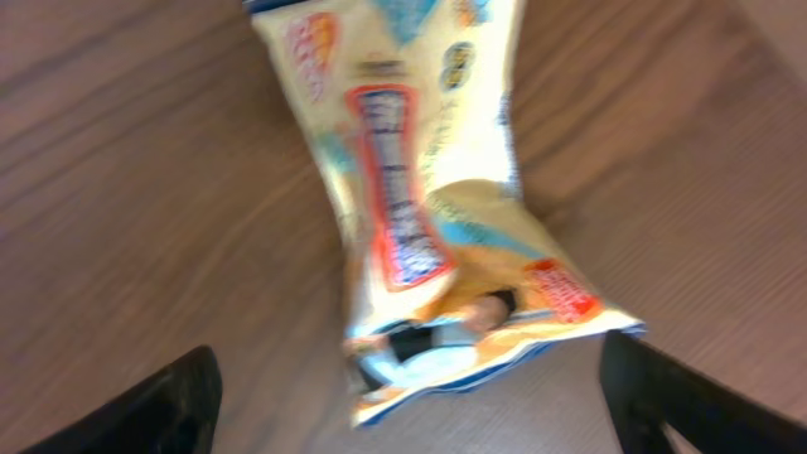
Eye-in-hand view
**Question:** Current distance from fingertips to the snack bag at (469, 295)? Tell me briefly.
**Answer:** 70 millimetres from the fingertips.

